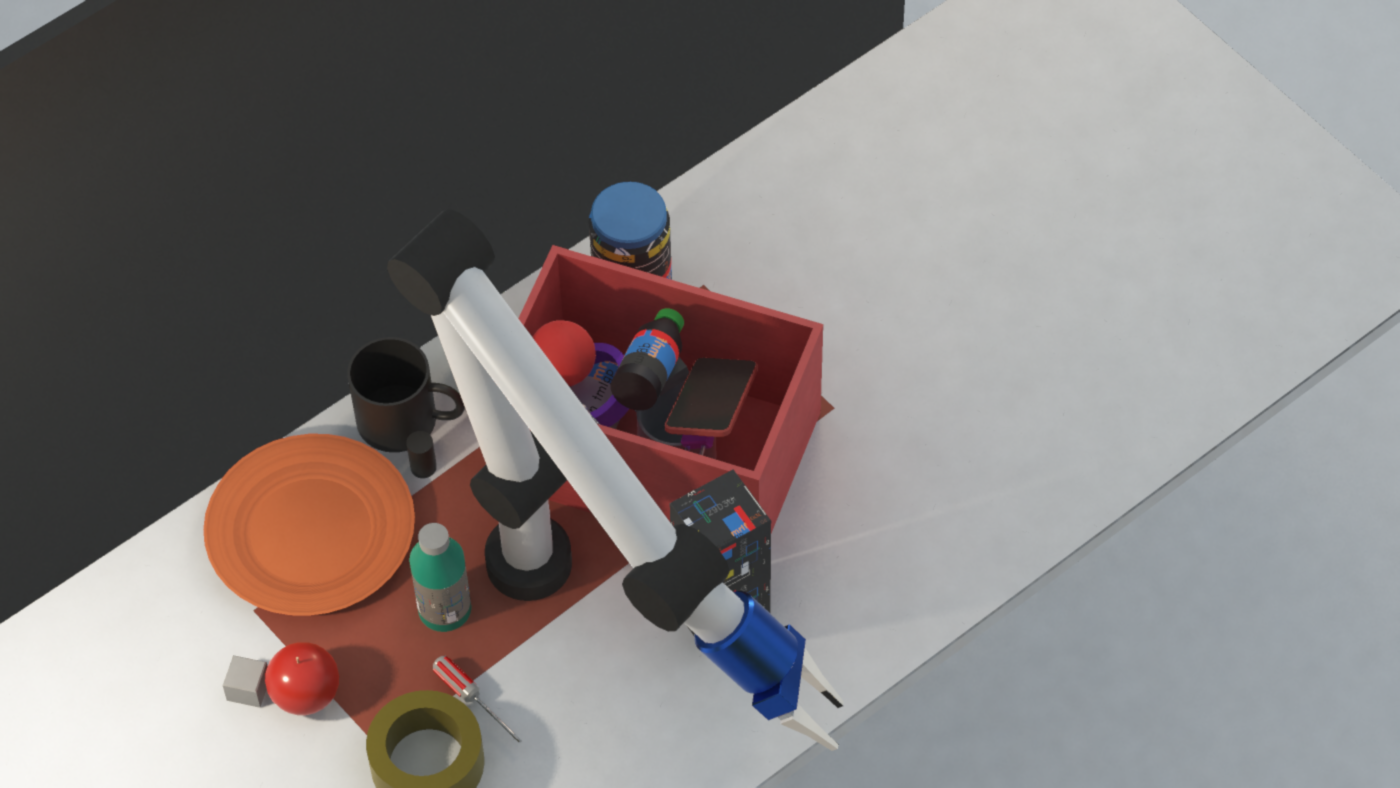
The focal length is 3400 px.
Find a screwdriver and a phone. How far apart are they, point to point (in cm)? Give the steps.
Screwdriver: pixel (464, 686), depth: about 345.3 cm
Phone: pixel (711, 397), depth: about 349.7 cm
Gap in the image plane: about 38.6 cm
Depth gap = 349.7 - 345.3 = 4.4 cm
Straight-line distance = sqrt(gap in the image plane^2 + depth gap^2) = sqrt(38.6^2 + 4.4^2) = 38.8 cm
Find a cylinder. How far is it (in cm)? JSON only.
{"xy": [421, 454], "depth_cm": 357.2}
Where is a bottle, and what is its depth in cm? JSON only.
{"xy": [648, 361], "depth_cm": 347.2}
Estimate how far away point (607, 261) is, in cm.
355.4
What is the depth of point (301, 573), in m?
3.547
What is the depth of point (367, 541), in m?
3.567
